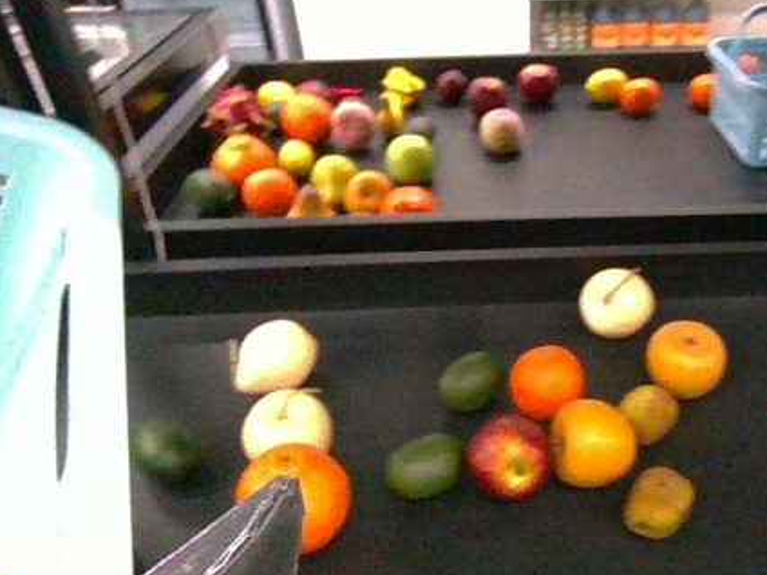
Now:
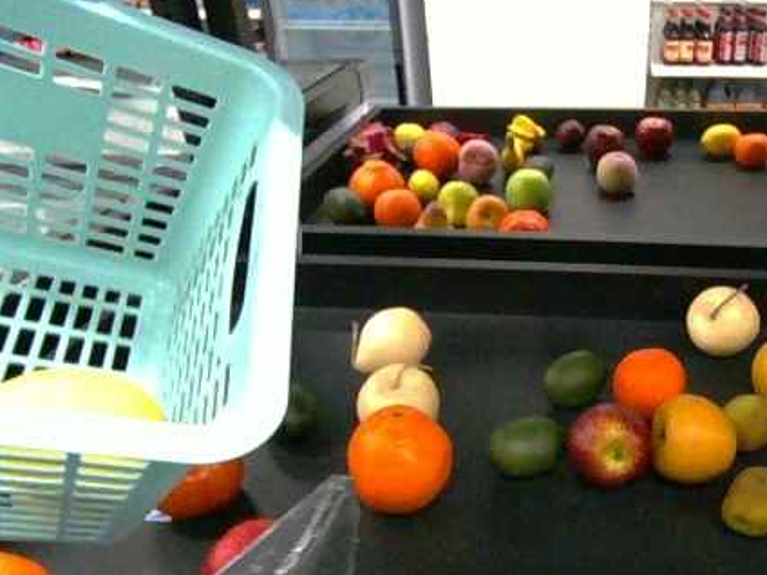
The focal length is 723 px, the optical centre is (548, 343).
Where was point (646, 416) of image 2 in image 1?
[545, 422]
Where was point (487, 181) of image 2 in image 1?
[365, 146]
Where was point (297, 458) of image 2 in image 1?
[184, 502]
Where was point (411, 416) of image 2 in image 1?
[301, 457]
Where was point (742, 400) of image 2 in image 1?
[639, 394]
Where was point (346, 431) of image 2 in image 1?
[234, 469]
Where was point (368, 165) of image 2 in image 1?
[231, 142]
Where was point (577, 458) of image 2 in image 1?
[477, 477]
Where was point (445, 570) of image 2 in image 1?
out of view
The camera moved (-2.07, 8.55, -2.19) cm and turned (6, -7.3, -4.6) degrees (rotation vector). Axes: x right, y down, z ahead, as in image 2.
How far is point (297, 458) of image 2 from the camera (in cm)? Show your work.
Match in image 1: (184, 502)
Lens distortion: small
With the camera's turn undone = (184, 502) rotated by (-6, 7.3, 4.6) degrees = (271, 547)
Shift in y = 547 - 458 = 89 px
Pixels from centre = 547 - 343 = 204 px
Depth = (focal length · move down - pixels from centre · move ahead) / shift = (723 · 8.55 - 204 · (-2.19)) / 89 = (6181.65 - (-446.76)) / 89 = 6628.41 / 89 = 74.5 cm
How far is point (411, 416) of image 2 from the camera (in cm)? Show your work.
Match in image 1: (301, 457)
Lens distortion: small
With the camera's turn undone = (301, 457) rotated by (-6, 7.3, 4.6) degrees = (385, 514)
Shift in y = 514 - 416 = 98 px
Pixels from centre = 514 - 343 = 171 px
Depth = (focal length · move down - pixels from centre · move ahead) / shift = (723 · 8.55 - 171 · (-2.19)) / 98 = (6181.65 - (-374.49)) / 98 = 6556.14 / 98 = 66.9 cm
